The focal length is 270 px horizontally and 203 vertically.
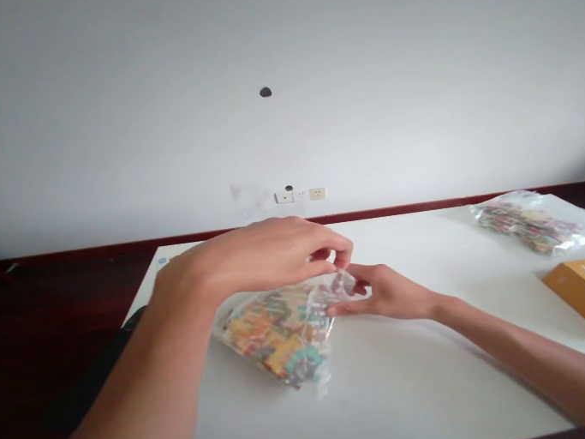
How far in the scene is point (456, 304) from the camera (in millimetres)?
279

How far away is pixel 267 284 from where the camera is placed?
0.19m

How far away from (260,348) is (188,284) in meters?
0.21

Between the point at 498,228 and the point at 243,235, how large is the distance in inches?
20.41

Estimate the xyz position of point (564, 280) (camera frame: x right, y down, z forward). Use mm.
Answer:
(387, 115, 329)

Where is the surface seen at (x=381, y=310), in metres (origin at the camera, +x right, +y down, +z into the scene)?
(0.104, 0.139, 0.292)

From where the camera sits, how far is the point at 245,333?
33.9 centimetres

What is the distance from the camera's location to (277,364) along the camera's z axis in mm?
303

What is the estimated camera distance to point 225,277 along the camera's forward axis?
17.8 centimetres

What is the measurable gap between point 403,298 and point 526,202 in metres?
0.47

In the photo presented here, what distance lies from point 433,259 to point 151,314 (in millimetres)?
461

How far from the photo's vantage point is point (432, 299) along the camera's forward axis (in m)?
0.29

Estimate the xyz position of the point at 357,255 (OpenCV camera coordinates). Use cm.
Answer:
(13.4, 9.8, 52.4)

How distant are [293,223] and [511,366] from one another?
308 mm

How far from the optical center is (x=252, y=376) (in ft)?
1.03

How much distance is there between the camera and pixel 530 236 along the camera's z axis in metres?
0.44

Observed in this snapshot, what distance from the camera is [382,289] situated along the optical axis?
0.993 ft

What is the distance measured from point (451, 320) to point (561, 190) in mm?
2354
